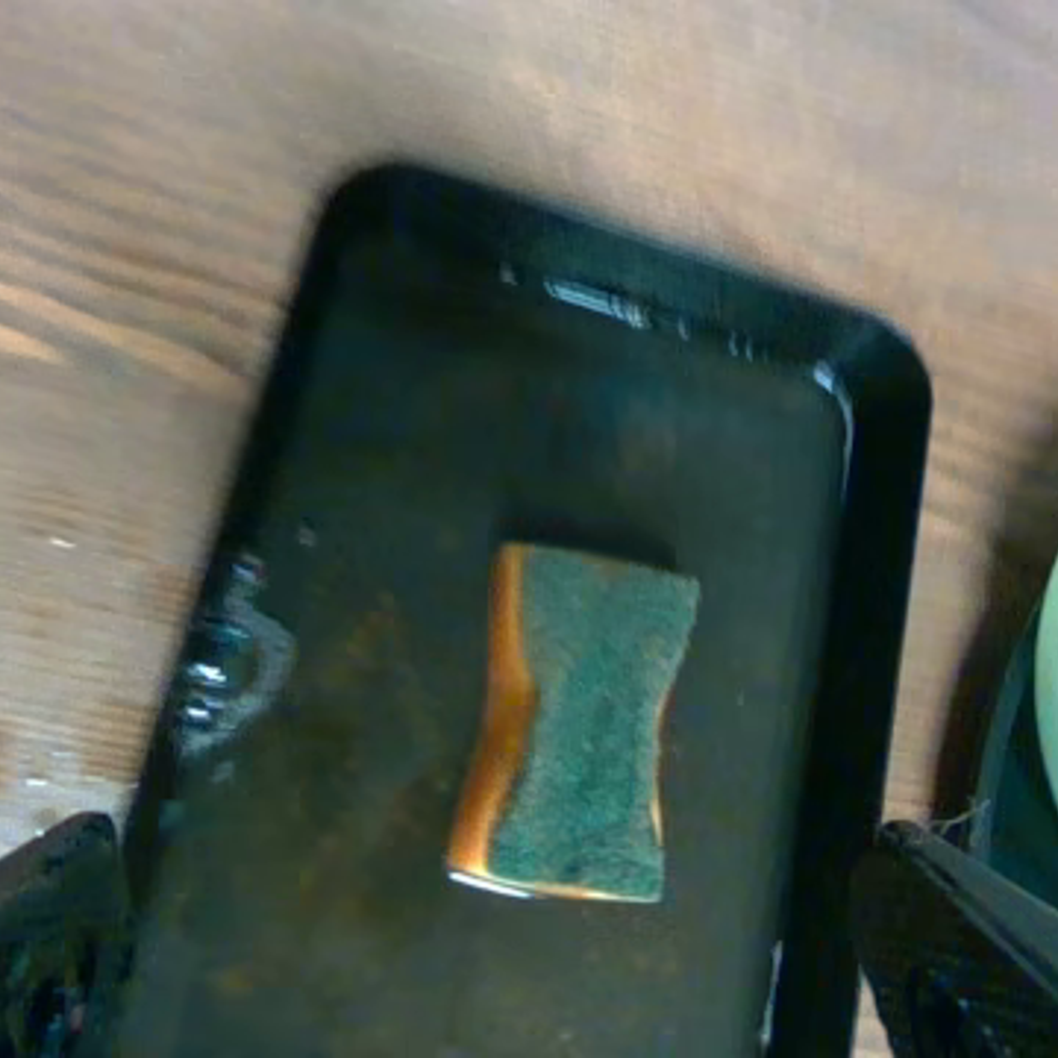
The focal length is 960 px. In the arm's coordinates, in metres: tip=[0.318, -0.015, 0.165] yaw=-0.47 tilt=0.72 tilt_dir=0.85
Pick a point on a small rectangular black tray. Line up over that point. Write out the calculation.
Small rectangular black tray: pixel (342, 733)
Where the gripper would land: (352, 801)
Error right in the image ≈ -0.003 m
Error up in the image ≈ 0.017 m
Image right, in the arm's axes = (cos(yaw), sin(yaw)) = (cos(-0.47), sin(-0.47)) = (0.892, -0.453)
Image up, in the arm's axes = (-sin(yaw), cos(yaw)) = (0.453, 0.892)
Move = error right · image right + error up · image up = -0.003 · (0.892, -0.453) + 0.017 · (0.453, 0.892) = (0.005, 0.017) m
Goal = tip + move = (0.318, -0.015) + (0.005, 0.017) = (0.323, 0.002) m
Distance to move = √(0.005² + 0.017²) = 0.018 m
Already lined up (within 0.02 m)? 0.018 < 0.02, so yes
